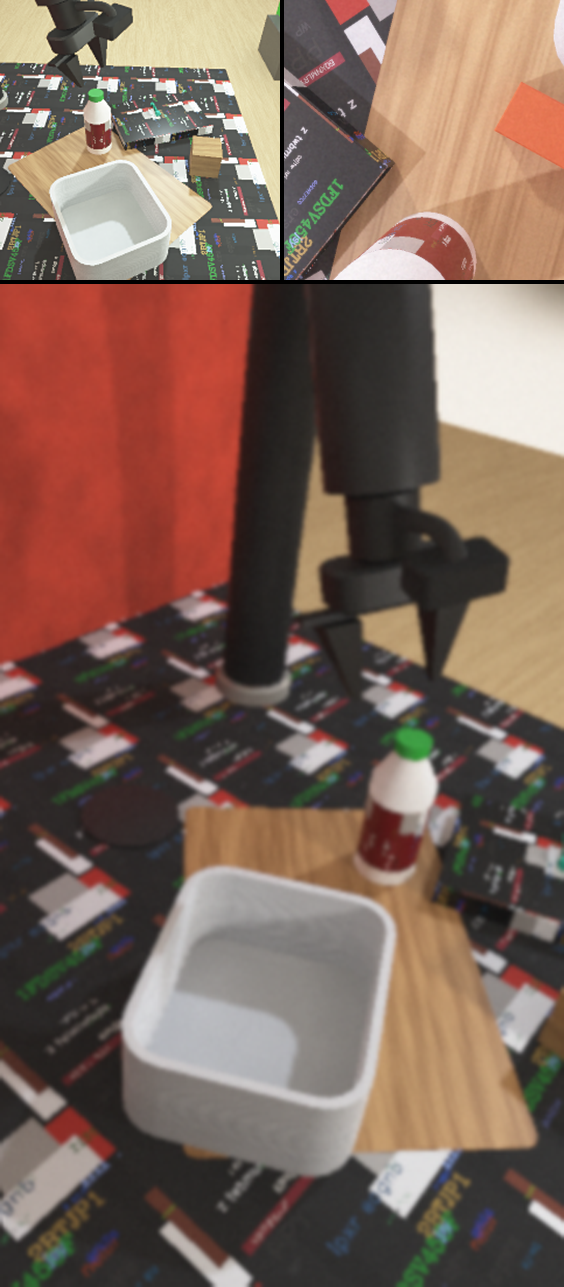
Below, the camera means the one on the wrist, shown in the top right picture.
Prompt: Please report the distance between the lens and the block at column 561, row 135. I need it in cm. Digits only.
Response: 28.5

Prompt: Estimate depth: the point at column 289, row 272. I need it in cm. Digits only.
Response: 32.2

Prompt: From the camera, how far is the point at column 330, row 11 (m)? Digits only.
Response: 0.331

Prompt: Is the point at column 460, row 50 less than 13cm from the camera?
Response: No

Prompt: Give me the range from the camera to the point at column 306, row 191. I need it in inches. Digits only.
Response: 12.5

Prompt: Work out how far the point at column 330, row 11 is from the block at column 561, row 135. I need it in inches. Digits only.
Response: 6.1

